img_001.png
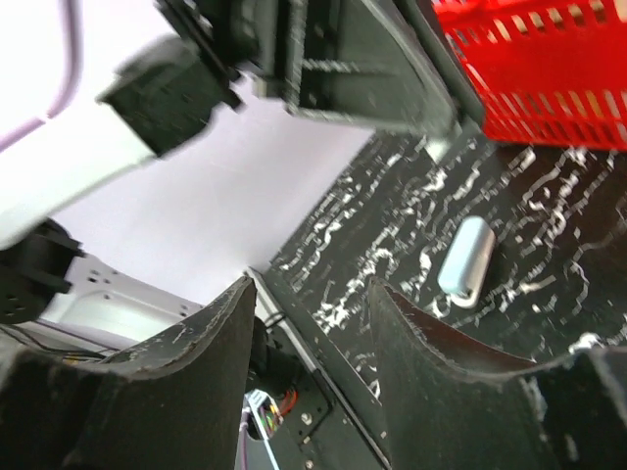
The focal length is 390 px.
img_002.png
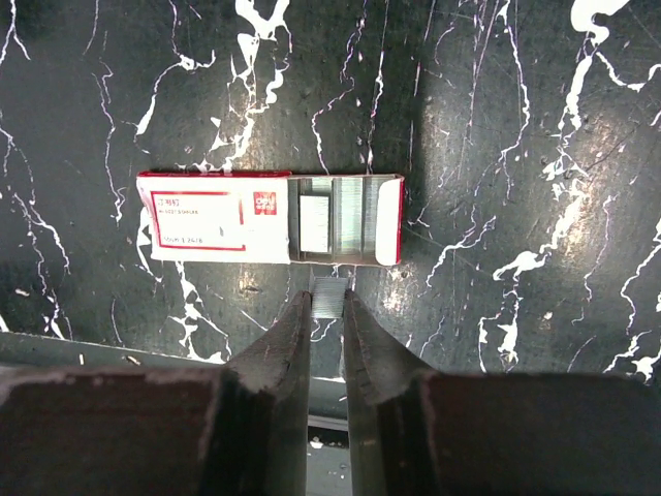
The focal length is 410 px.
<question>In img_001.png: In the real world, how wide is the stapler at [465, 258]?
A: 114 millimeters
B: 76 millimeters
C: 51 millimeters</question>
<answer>C</answer>
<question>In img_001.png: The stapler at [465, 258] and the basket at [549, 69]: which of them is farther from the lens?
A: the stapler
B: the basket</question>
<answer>A</answer>
